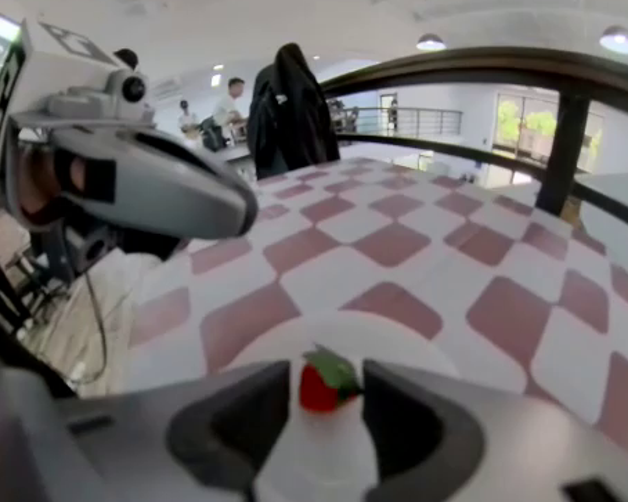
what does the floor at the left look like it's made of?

it looks like light wood planks.

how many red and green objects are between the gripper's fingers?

just one

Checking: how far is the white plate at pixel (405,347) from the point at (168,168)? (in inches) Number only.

6.3

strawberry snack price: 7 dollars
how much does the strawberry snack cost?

7 dollars

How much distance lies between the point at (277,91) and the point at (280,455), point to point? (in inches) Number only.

29.9

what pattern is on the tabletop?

a checkered pattern

